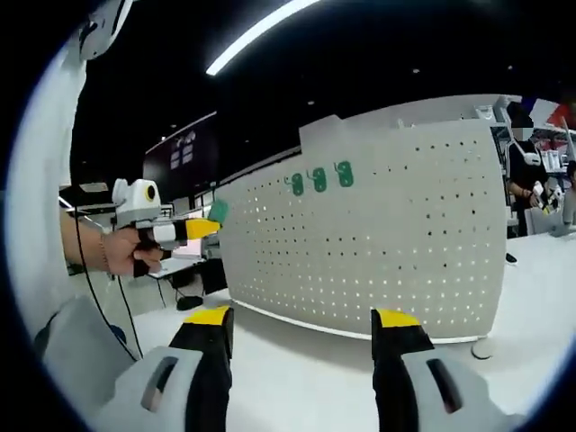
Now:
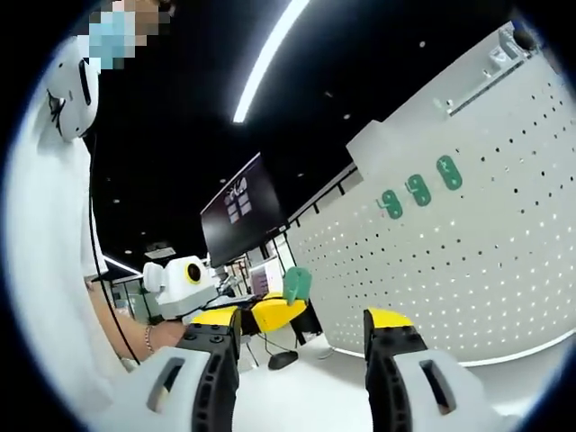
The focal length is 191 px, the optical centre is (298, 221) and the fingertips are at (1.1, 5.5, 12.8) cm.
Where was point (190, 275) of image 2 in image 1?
[148, 193]
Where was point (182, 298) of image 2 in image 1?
[139, 208]
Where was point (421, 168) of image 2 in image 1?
[326, 165]
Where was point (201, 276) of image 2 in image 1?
[154, 197]
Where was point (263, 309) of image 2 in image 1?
[193, 223]
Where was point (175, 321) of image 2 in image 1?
[130, 227]
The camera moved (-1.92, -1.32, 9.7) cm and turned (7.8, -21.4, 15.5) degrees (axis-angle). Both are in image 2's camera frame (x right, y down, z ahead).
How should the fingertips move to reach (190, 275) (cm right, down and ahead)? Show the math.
Match in image 1: (148, 193)
Lens distortion: too large to triangulate
Estimated depth ≈ 18.9 cm
Right of the camera ≈ -12.6 cm
Down from the camera ≈ 6.4 cm
From the fingertips = (right, down, depth) - fingertips = (-12.6, 6.4, 18.9) - (1.1, 5.5, 12.8) = (-13.7, 0.9, 6.1) cm
Between the fingers? no
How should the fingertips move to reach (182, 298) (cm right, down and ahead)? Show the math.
Match in image 1: (139, 208)
Lens distortion: too large to triangulate
Estimated depth ≈ 16.6 cm
Right of the camera ≈ -12.6 cm
Down from the camera ≈ 8.4 cm
From the fingertips = (right, down, depth) - fingertips = (-12.6, 8.4, 16.6) - (1.1, 5.5, 12.8) = (-13.7, 2.9, 3.8) cm
Between the fingers? no
